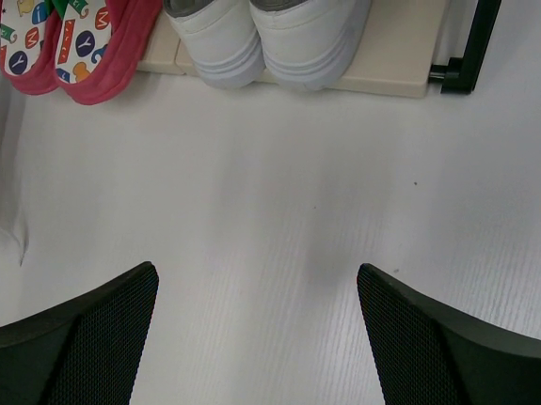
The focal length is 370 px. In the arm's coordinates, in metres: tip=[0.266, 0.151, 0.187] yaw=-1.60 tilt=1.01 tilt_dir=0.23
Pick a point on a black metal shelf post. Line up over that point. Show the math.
Black metal shelf post: at (458, 77)
Where the gripper would land: (337, 263)
Gap right in the image ~ 0.094 m
Gap up in the image ~ 0.133 m
Image right, in the arm's axes = (cos(yaw), sin(yaw)) = (cos(-1.60), sin(-1.60)) = (-0.029, -1.000)
Image up, in the arm's axes = (-sin(yaw), cos(yaw)) = (1.000, -0.029)
Move = gap right * image right + gap up * image up = 0.094 * (-0.029, -1.000) + 0.133 * (1.000, -0.029) = (0.130, -0.098) m
New position = tip + move = (0.266, 0.151) + (0.130, -0.098) = (0.396, 0.053) m
Distance to move = sqrt(0.130**2 + (-0.098)**2) = 0.163 m
Lined up already (within 0.02 m)? 0.163 >= 0.02, so no
